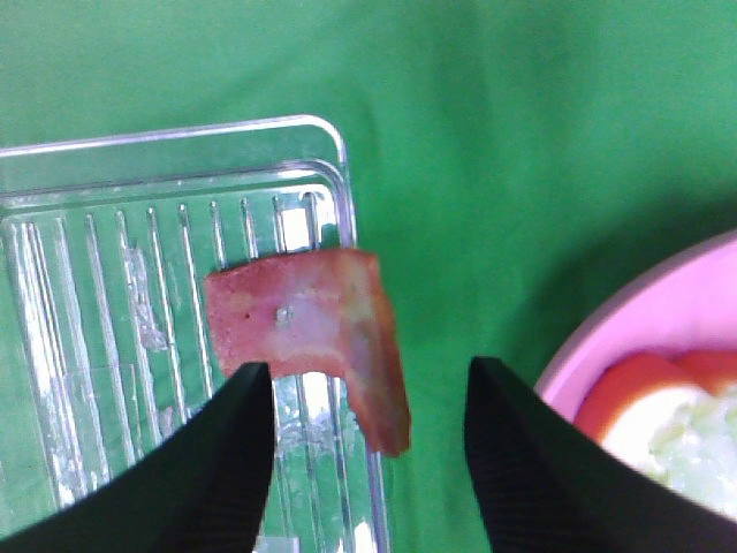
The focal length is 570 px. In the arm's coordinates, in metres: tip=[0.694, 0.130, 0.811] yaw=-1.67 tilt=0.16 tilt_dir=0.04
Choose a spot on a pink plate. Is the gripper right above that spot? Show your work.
Pink plate: at (679, 308)
Spot straight below the gripper: (365, 397)
Error right in the picture ≈ 0.100 m
Error up in the picture ≈ 0.003 m
Picture right, in the arm's axes = (cos(yaw), sin(yaw)) = (cos(-1.67), sin(-1.67)) = (-0.099, -0.995)
Picture up, in the arm's axes = (-sin(yaw), cos(yaw)) = (0.995, -0.099)
Move = error right × picture right + error up × picture up = 0.100 × (-0.099, -0.995) + 0.003 × (0.995, -0.099) = (-0.007, -0.100) m
Goal = tip + move = (0.694, 0.130) + (-0.007, -0.100) = (0.687, 0.030) m
Distance to move = √((-0.007)² + (-0.100)²) = 0.100 m
Lined up (within 0.02 m)? 0.100 ≥ 0.02, so no
